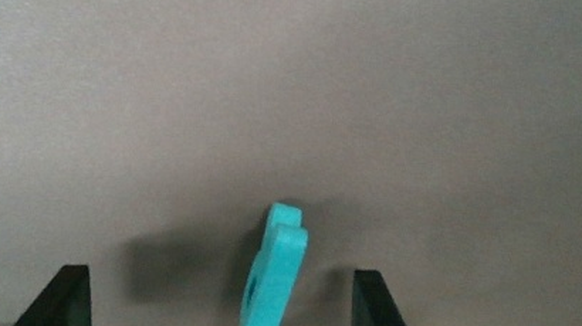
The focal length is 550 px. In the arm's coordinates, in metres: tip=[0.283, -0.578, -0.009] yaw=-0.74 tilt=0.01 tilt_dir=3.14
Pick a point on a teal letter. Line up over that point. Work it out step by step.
Teal letter: pixel (274, 277)
Going straight down, the gripper lands at: (221, 304)
Error right in the image ≈ 0.016 m
Error up in the image ≈ 0.020 m
Image right, in the arm's axes = (cos(yaw), sin(yaw)) = (cos(-0.74), sin(-0.74)) = (0.738, -0.674)
Image up, in the arm's axes = (-sin(yaw), cos(yaw)) = (0.674, 0.738)
Move = error right · image right + error up · image up = 0.016 · (0.738, -0.674) + 0.020 · (0.674, 0.738) = (0.025, 0.004) m
Target = tip + move = (0.283, -0.578) + (0.025, 0.004) = (0.308, -0.574) m
Distance to move = √(0.025² + 0.004²) = 0.025 m
Lined up before moving (within 0.02 m)? 0.025 ≥ 0.02, so no
